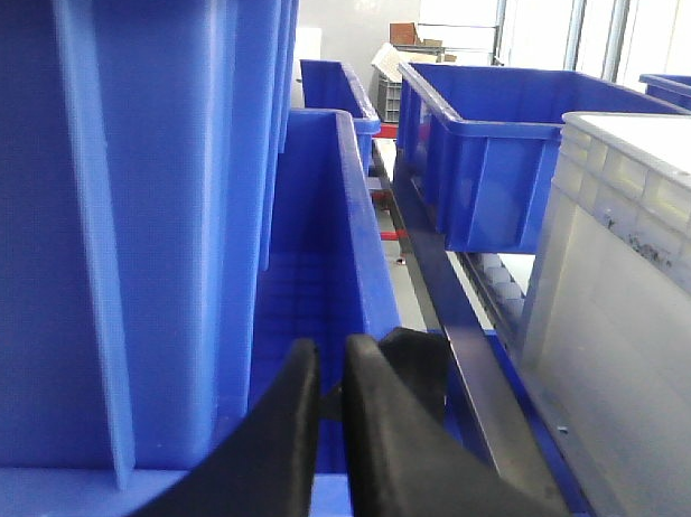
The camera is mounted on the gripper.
> From this vantage point, how far off is pixel (229, 346)? (Unit: inches)
Around 7.6 in.
> Say which is nearer to the lens: pixel (435, 384) or pixel (47, 254).
Pixel (47, 254) is closer.
> Does the gap between the lens and pixel (677, 477) exceed 25 in? (yes/no)
No
> Depth to pixel (131, 94), please. (Unit: inches)
Approximately 5.0 in.
> closer to camera: pixel (525, 407) or pixel (201, 135)?
The closer one is pixel (201, 135).
